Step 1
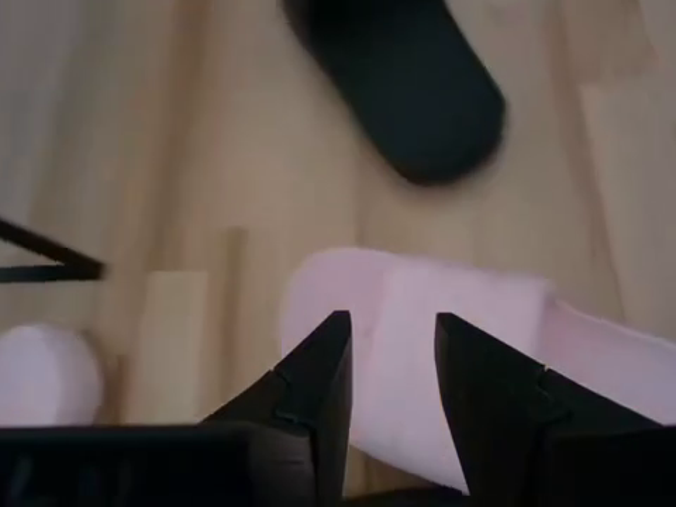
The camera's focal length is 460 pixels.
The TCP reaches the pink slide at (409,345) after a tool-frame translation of 0.02 meters right, 0.05 meters down and 0.08 meters forward.
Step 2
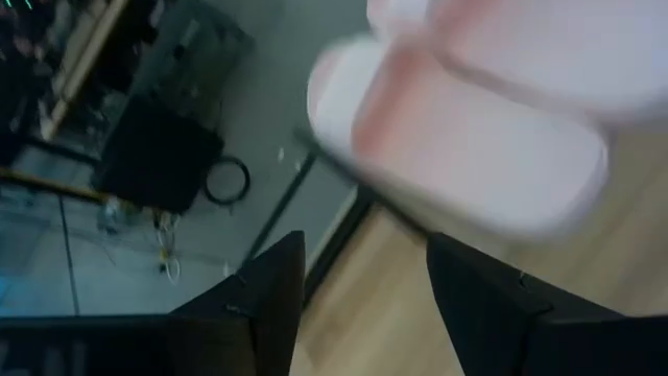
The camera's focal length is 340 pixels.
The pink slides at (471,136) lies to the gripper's right.
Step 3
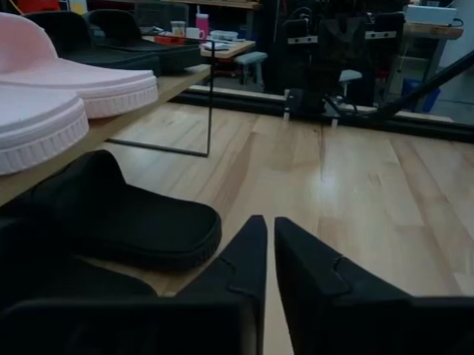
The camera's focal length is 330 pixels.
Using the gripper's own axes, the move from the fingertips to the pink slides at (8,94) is 0.15 meters left, 0.04 meters up and 0.10 meters forward.
